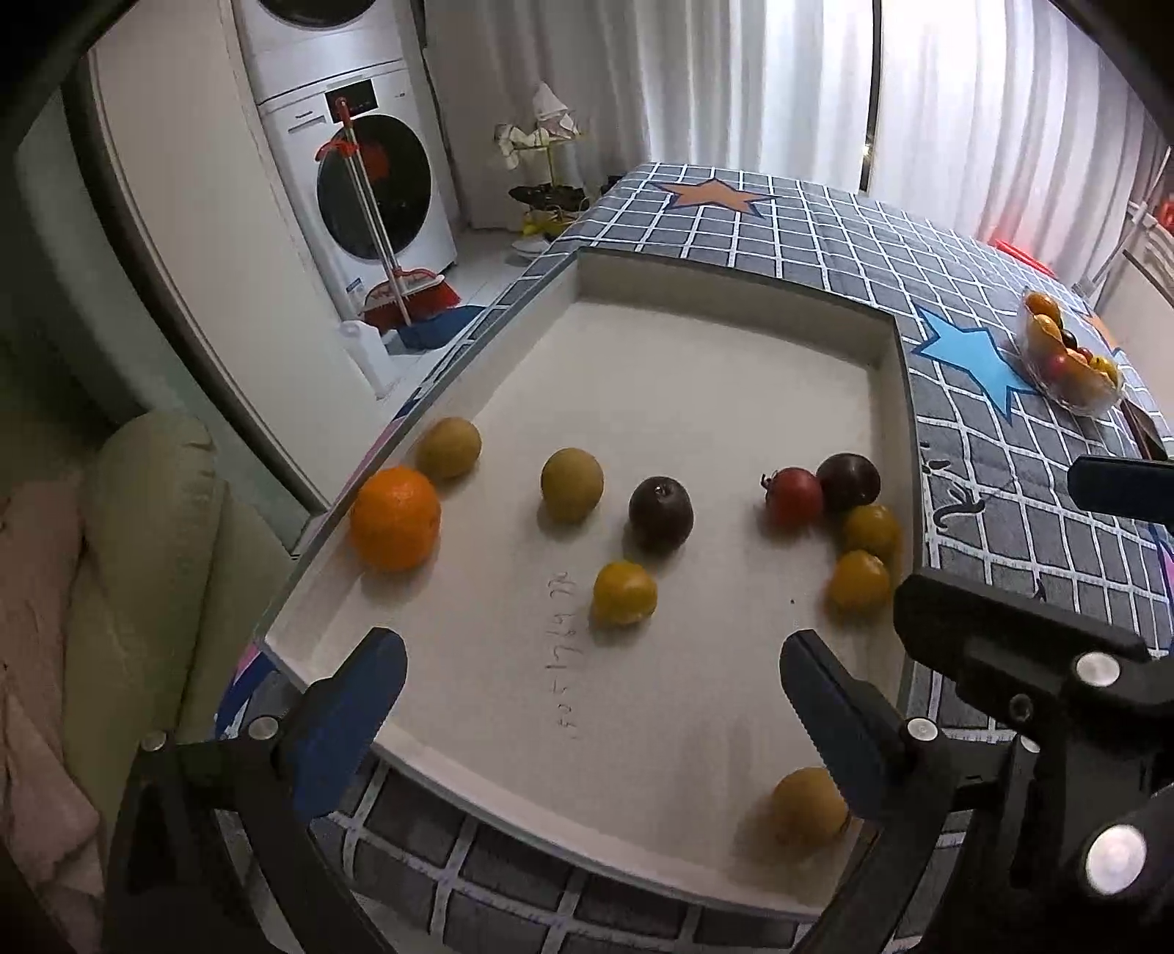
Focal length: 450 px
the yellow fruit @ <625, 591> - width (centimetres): 2.1
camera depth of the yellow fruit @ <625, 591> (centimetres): 14.4
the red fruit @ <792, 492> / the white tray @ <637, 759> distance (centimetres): 11.1
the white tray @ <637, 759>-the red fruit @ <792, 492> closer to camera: white tray
